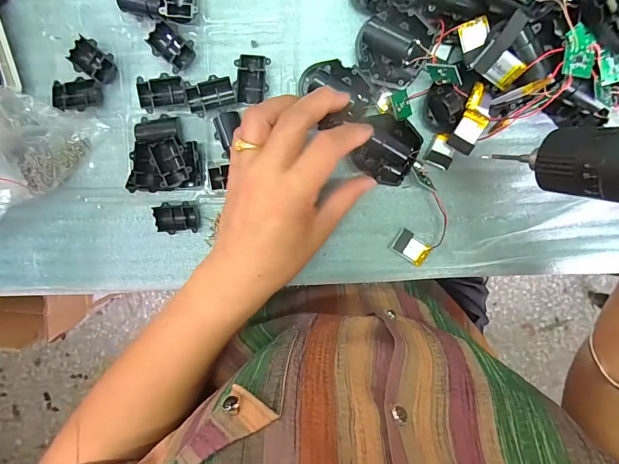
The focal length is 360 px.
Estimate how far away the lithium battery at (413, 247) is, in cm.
31.4
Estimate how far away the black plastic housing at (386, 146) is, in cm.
29.5
